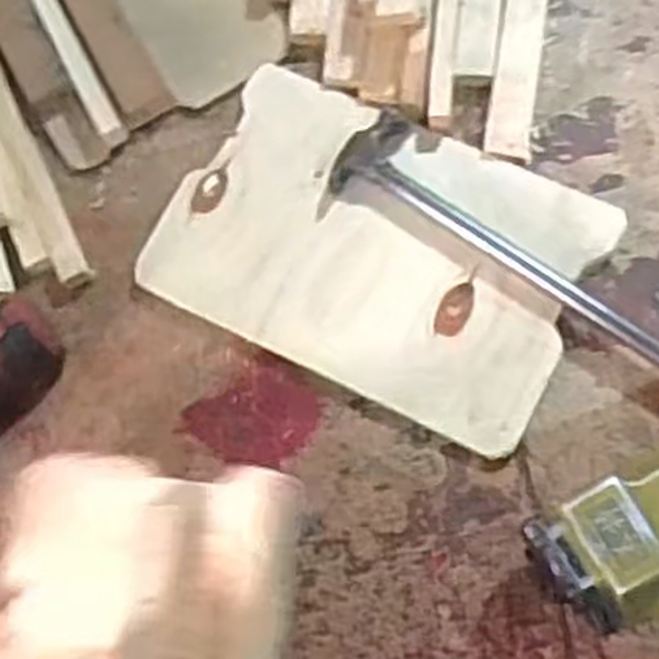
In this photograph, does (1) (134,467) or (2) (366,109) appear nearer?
(1) (134,467)

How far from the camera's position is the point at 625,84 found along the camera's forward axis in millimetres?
688

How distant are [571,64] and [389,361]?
0.24 m

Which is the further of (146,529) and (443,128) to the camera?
(443,128)

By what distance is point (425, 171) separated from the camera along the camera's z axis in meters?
0.67

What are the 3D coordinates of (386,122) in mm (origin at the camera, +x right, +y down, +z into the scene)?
(38, -138, 683)

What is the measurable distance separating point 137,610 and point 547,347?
293 millimetres

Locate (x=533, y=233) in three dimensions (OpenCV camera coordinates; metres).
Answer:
(0.131, -0.061, 0.646)

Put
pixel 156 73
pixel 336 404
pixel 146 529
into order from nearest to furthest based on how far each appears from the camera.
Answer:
pixel 146 529 → pixel 336 404 → pixel 156 73

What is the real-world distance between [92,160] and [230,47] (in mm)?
126

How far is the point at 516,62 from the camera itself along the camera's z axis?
69.0 cm

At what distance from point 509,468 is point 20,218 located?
370 mm

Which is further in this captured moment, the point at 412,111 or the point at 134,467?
the point at 412,111

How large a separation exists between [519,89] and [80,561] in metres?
0.41

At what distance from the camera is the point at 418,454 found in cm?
63.8

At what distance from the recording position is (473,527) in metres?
0.62

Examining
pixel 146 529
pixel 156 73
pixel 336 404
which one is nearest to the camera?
pixel 146 529

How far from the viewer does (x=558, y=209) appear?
650 mm

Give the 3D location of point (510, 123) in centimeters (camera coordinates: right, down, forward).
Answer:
(12.2, -13.8, 68.2)

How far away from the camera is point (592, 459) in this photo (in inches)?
24.32

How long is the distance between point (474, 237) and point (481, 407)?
11.1cm

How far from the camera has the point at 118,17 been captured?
2.445 feet

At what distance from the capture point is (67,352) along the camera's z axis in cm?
69.0
